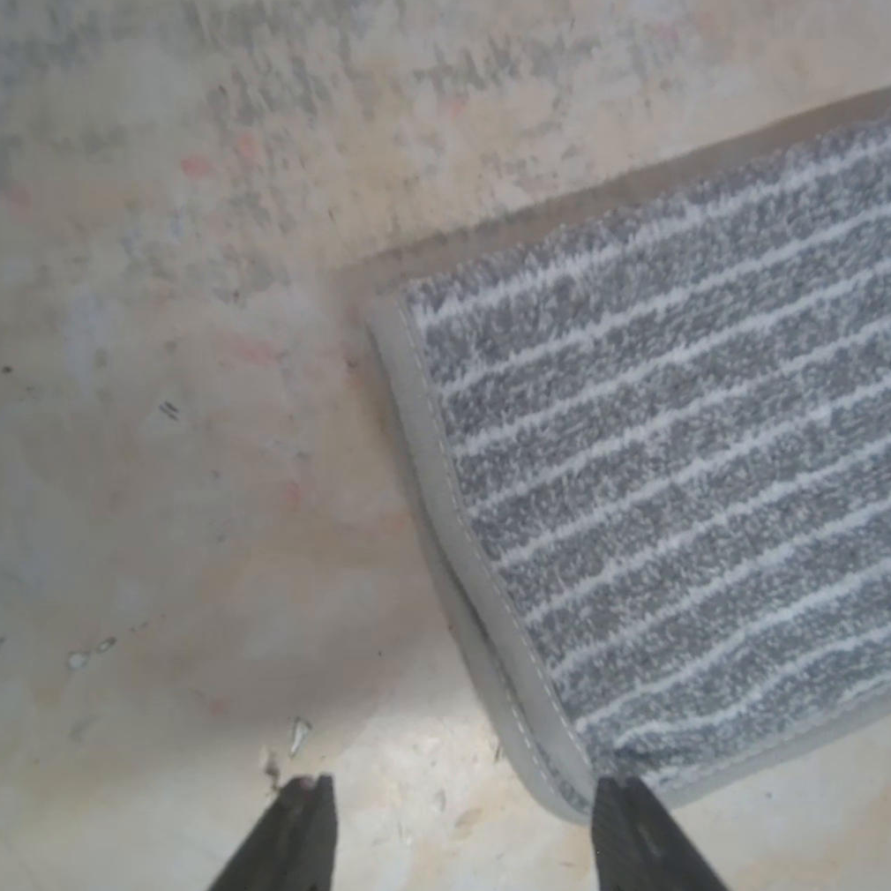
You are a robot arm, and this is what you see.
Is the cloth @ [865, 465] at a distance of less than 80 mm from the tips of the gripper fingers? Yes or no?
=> no
